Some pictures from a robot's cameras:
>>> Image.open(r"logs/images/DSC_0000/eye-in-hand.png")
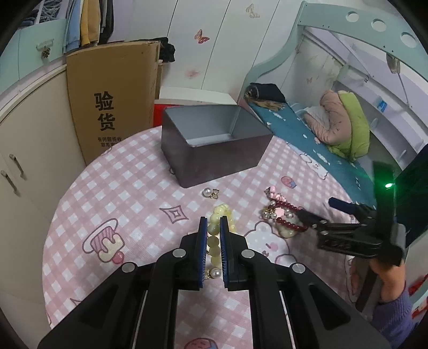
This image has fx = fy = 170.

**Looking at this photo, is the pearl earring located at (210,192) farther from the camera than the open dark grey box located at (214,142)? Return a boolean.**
True

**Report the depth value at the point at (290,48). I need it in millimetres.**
1079 mm.

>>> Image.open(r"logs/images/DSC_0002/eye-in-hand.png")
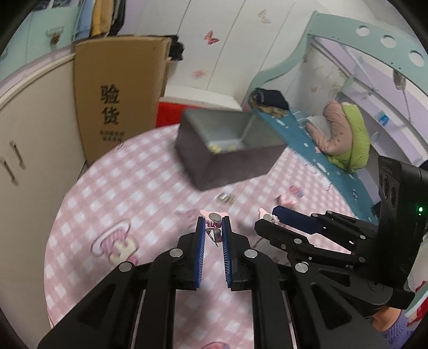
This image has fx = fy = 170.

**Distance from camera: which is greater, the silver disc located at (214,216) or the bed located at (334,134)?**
The bed.

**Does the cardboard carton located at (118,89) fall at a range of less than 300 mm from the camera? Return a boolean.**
False

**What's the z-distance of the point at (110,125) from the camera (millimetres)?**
715 mm.

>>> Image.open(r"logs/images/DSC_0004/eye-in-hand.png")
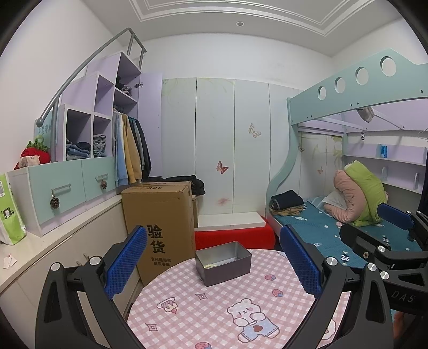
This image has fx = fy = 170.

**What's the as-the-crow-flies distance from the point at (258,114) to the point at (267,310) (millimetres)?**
1725 mm.

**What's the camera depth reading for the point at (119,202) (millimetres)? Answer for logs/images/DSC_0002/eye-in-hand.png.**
166 mm.

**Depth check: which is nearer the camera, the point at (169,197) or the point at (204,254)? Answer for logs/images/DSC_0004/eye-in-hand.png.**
The point at (204,254).

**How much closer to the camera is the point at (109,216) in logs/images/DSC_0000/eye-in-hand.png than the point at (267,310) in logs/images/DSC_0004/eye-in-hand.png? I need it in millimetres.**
122 mm.

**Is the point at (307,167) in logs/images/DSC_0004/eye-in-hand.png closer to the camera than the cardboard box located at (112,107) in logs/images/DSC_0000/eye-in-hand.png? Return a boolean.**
False

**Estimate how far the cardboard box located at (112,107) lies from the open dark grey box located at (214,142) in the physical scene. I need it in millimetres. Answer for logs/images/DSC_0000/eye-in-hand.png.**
747 mm.

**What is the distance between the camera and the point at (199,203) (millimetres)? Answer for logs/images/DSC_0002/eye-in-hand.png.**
202 mm.

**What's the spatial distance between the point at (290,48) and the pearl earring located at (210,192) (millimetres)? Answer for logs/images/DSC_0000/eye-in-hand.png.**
1692 mm.

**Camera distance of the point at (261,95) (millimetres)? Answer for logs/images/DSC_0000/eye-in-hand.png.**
1224 mm.

